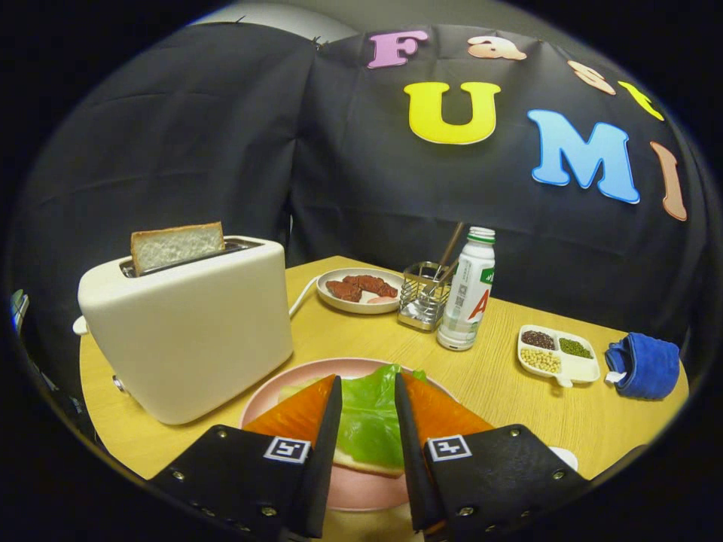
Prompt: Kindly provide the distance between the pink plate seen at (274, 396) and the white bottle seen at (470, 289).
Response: Roughly 28.7cm in a straight line.

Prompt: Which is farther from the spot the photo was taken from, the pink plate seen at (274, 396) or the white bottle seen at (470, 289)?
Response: The white bottle lies farther out.

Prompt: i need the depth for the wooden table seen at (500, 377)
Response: Estimated at 26.6cm.

